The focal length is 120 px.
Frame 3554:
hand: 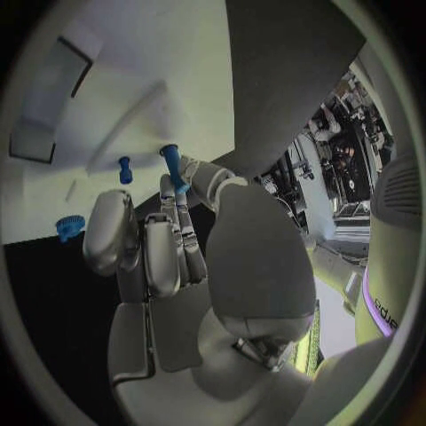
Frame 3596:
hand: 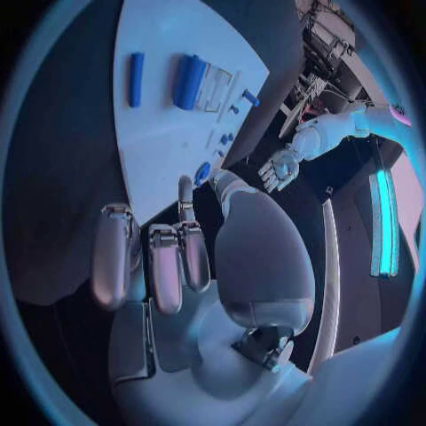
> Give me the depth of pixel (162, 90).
approx. 118 mm
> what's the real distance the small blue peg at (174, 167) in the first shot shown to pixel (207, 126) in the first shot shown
approx. 56 mm
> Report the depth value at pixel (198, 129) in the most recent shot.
approx. 228 mm
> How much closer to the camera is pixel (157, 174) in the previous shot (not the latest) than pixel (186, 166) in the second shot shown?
124 mm
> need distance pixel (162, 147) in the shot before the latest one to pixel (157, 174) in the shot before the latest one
approx. 58 mm
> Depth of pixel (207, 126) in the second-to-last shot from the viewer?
approx. 126 mm
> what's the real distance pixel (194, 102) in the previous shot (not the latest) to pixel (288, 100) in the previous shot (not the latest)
approx. 140 mm
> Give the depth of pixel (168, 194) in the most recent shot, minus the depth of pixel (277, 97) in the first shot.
205 mm
